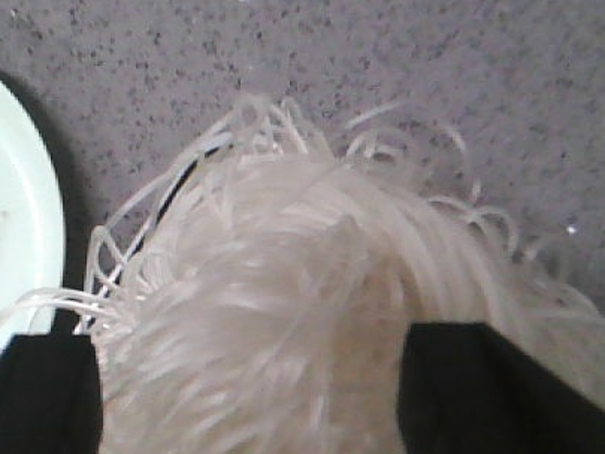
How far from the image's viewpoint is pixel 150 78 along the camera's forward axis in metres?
0.277

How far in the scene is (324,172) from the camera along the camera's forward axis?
211mm

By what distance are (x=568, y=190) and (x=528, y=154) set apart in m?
0.019

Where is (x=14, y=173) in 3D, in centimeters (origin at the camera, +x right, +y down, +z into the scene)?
(-10.2, -1.9, 25.4)

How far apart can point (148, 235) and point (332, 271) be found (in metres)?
0.092

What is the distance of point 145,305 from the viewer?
8.07 inches

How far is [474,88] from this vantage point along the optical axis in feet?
0.945

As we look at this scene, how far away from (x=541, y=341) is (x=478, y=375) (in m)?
0.125

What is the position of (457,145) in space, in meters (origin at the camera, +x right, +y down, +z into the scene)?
(0.057, -0.031, 0.280)

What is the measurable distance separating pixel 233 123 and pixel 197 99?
0.017 metres

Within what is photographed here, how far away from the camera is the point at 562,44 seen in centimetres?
29.8

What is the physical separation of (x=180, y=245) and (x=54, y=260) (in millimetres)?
49

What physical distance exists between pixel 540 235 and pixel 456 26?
0.292 feet

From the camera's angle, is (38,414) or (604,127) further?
(604,127)

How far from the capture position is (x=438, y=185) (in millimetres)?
274

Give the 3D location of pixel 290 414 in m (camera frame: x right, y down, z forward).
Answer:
(-0.003, 0.041, 0.167)

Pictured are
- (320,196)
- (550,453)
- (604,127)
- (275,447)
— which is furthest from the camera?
(604,127)

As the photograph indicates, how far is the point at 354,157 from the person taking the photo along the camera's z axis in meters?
0.261

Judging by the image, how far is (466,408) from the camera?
99 mm

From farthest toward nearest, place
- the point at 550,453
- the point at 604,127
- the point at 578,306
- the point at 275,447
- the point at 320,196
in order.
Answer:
1. the point at 604,127
2. the point at 578,306
3. the point at 320,196
4. the point at 275,447
5. the point at 550,453

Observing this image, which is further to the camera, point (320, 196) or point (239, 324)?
point (320, 196)

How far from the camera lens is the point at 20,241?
24.8 cm

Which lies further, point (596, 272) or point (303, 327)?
point (596, 272)
